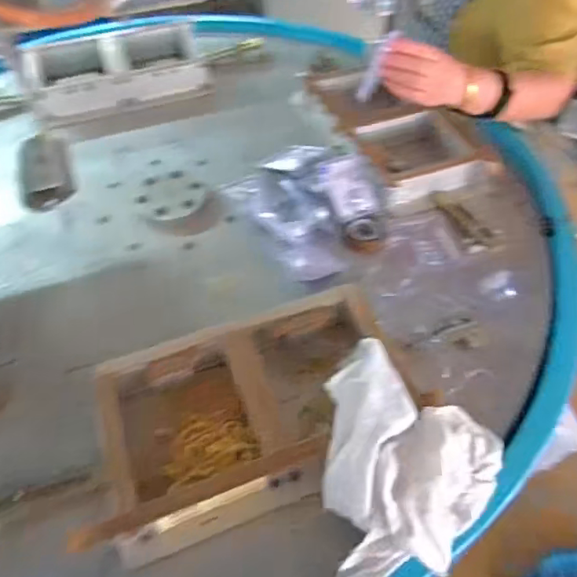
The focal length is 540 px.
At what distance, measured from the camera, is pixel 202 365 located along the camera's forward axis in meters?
0.628

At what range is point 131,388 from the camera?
2.002ft

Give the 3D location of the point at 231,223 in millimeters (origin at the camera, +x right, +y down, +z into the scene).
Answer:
(-89, -103, 839)

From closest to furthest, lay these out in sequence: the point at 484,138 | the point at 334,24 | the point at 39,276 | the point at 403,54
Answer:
the point at 403,54 < the point at 39,276 < the point at 484,138 < the point at 334,24

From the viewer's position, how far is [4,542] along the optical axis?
54.8 centimetres

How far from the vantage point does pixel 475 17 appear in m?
0.926

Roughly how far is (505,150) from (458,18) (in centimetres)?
26.3

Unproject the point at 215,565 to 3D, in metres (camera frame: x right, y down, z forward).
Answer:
(-0.074, 0.280, 0.558)

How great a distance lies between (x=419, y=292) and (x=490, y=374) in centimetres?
14.0

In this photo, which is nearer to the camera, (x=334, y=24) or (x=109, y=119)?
(x=109, y=119)

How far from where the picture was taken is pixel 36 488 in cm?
56.4

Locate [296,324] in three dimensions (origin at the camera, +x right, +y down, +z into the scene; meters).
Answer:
(0.009, 0.043, 0.644)

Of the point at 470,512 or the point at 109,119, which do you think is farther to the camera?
the point at 109,119

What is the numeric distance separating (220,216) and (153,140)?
21.8cm

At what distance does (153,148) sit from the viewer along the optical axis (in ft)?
3.020

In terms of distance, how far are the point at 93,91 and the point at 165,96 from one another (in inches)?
5.47

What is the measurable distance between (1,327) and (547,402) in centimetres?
68.9

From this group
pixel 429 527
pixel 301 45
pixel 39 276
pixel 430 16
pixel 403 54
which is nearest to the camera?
pixel 429 527

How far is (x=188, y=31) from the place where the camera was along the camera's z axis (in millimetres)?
1159

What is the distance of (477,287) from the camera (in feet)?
2.477

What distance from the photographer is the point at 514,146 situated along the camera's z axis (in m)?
0.895

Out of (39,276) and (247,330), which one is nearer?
(247,330)

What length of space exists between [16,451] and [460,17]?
96.5 cm
